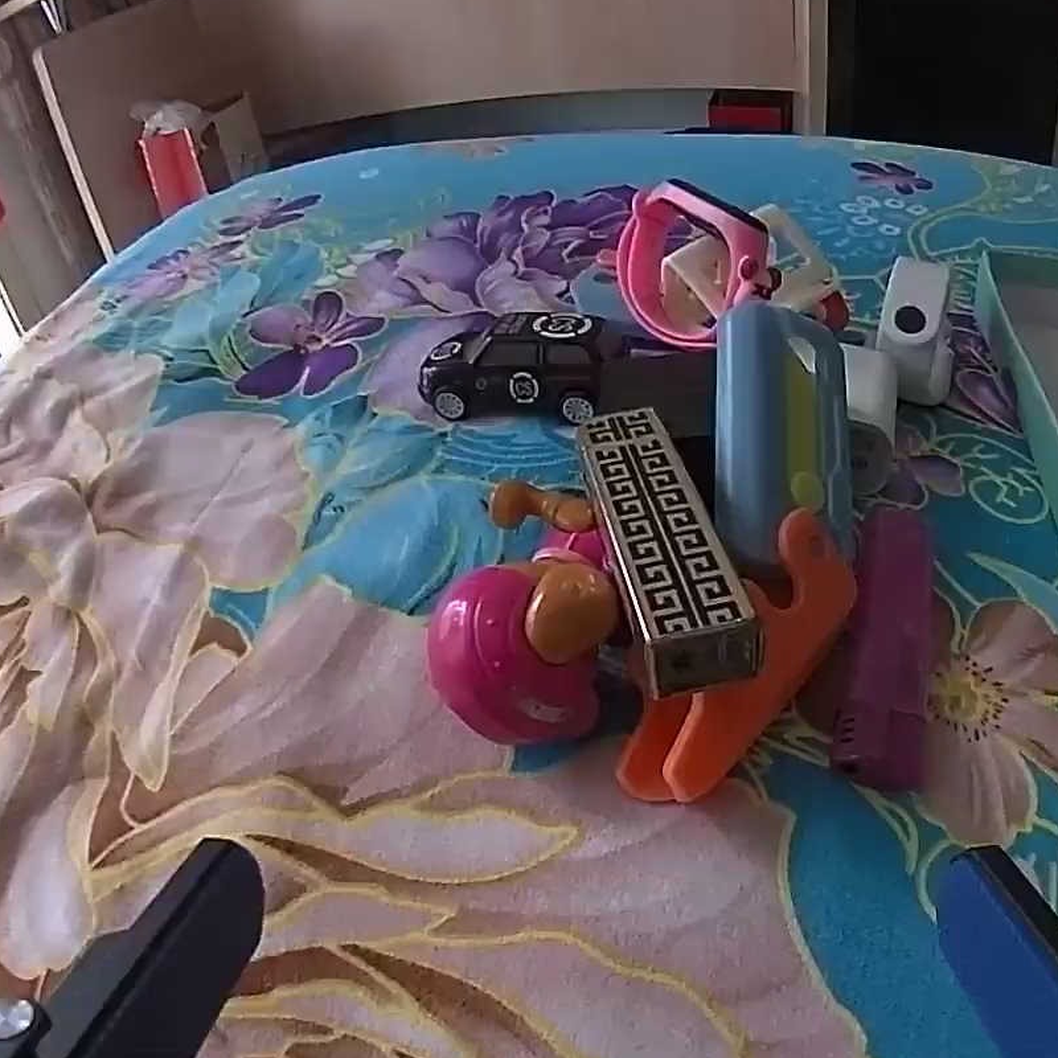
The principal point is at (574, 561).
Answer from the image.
Query: From the gripper camera's point of view, where exactly is the black toy car? Please answer with x, y, z in mm using the axes x forward, y left, z up.
Result: (252, 18, 78)
Query: Using the camera axes x forward, y left, z up, what are the x, y, z coordinates of the pink watch in mm?
Result: (258, -16, 124)
Query: Provide the 3D position vector of the purple bar in the camera's frame, axes x forward, y left, z up, in mm.
Result: (163, -60, -28)
